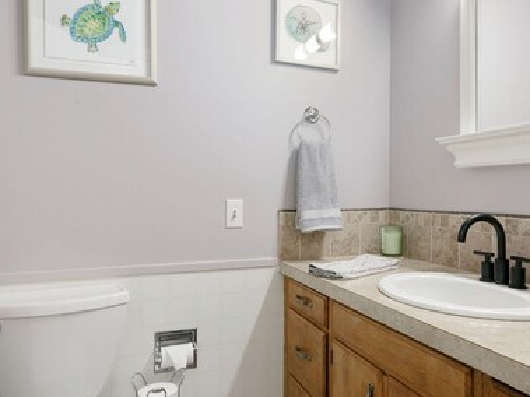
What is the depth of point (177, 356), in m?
1.555
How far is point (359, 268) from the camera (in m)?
1.490
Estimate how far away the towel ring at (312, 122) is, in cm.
181.0
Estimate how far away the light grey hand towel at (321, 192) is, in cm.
170.0
